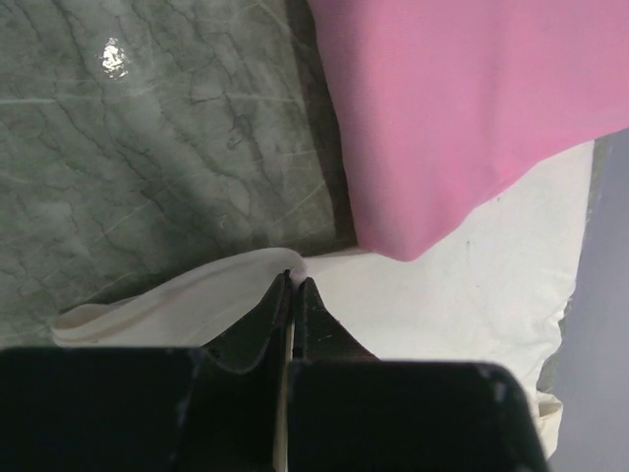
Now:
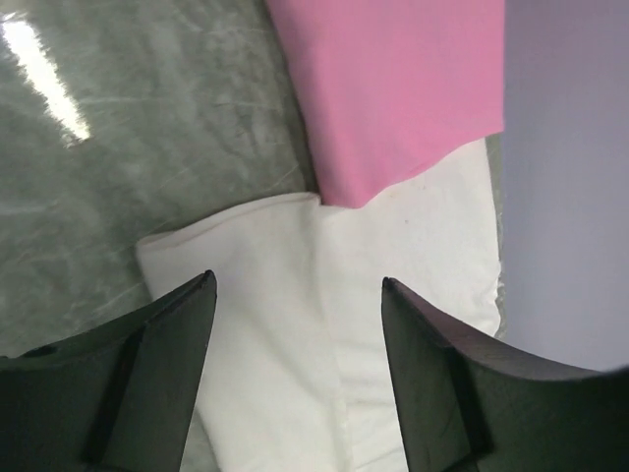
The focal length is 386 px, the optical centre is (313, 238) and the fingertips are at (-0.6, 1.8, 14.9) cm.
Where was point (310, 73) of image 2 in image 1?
[349, 57]
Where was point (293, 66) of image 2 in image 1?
[323, 35]
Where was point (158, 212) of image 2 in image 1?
[106, 267]
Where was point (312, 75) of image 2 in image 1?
[354, 58]
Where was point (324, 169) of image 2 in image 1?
[362, 203]
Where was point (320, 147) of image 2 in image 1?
[359, 171]
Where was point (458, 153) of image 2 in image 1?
[556, 157]
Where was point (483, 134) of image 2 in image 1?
[597, 134]
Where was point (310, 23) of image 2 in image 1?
out of view
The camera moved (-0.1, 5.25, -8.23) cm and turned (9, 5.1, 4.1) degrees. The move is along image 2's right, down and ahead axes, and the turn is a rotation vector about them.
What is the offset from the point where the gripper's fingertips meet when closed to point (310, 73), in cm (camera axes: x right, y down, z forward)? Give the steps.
Same point in image 1: (349, 57)
Lens distortion: small
Without the rotation = (349, 57) rotated by (-9, -5.1, -4.1) degrees = (303, 126)
Shift in y = 126 - 73 = 53 px
Pixels from centre = 126 - 238 = -112 px
Depth = (focal length × move down - pixels from centre × move ahead) / shift = (386 × 5.25 - (-112) × (-8.23)) / 53 = (2026.5 - 921.76) / 53 = 1104.74 / 53 = 20.8 cm
Right of the camera = (x - centre x) × depth / focal length = (310 - 313) × 20.8 / 386 = -0.2 cm
Down from the camera = (y - centre y) × depth / focal length = (73 - 238) × 20.8 / 386 = -8.9 cm
From the fingertips = (right, down, depth) - fingertips = (-0.2, -8.9, 20.8) - (-0.6, 1.8, 14.9) = (0.4, -10.7, 5.9) cm
If I closed now, would that point be between the fingertips? no
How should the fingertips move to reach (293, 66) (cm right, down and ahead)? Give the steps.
Same point in image 1: (323, 35)
Lens distortion: small
Without the rotation = (323, 35) rotated by (-9, -5.1, -4.1) degrees = (277, 108)
Shift in y = 108 - 66 = 42 px
Pixels from centre = 108 - 238 = -130 px
Depth = (focal length × move down - pixels from centre × move ahead) / shift = (386 × 5.25 - (-130) × (-8.23)) / 42 = (2026.5 - 1069.9) / 42 = 956.6 / 42 = 22.8 cm
Right of the camera = (x - centre x) × depth / focal length = (293 - 313) × 22.8 / 386 = -1.2 cm
Down from the camera = (y - centre y) × depth / focal length = (66 - 238) × 22.8 / 386 = -10.2 cm
From the fingertips = (right, down, depth) - fingertips = (-1.2, -10.2, 22.8) - (-0.6, 1.8, 14.9) = (-0.6, -12.0, 7.9) cm
If I closed now, would that point be between the fingertips? no
